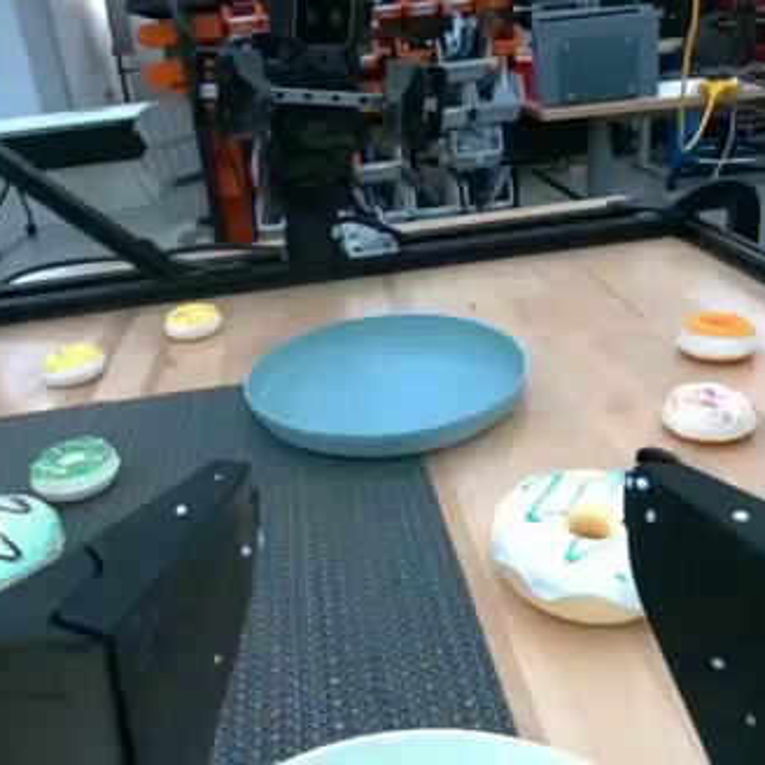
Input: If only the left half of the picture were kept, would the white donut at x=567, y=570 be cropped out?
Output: Yes
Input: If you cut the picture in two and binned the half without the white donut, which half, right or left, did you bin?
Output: Left
